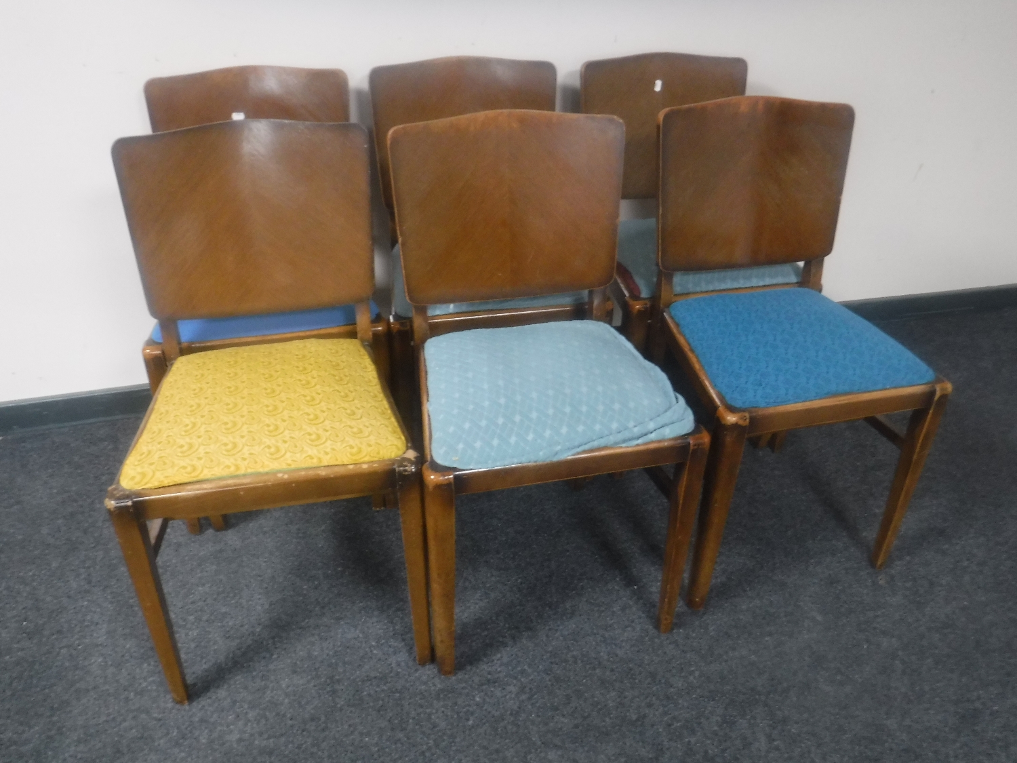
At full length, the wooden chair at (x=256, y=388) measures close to 0.89 metres.
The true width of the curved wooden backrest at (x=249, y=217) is 0.38 metres.
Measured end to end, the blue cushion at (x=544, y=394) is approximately 0.36 metres.
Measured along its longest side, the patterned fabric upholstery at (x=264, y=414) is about 0.35 metres.
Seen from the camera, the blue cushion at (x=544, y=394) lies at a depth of 1.31 metres.
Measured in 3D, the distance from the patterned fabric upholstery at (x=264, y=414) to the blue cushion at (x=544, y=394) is 0.40 metres.
